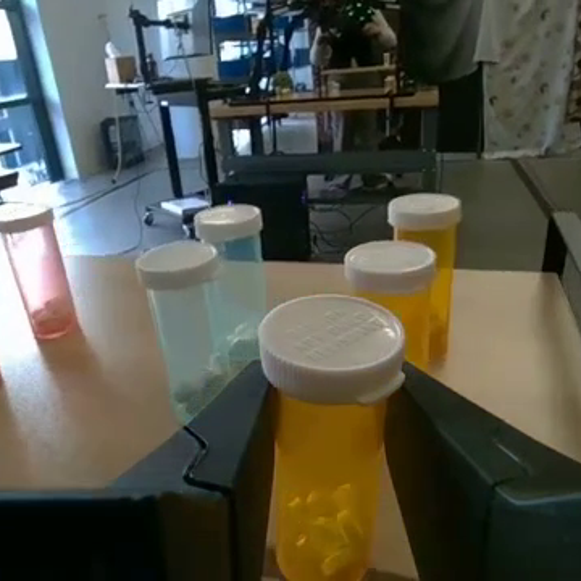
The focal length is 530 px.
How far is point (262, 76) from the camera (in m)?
3.074
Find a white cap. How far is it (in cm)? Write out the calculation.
Position in the image: (331, 338)
Opposite edges: (260, 350), (402, 350)
Span in the image = 402 − 260 = 142 px
Real span ≈ 2.5 cm
Distance = focal length × real span / span in the image = 530 × 2.5 / 142 = 9.3 cm
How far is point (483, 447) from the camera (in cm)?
6.8
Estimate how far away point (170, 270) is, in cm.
16.0
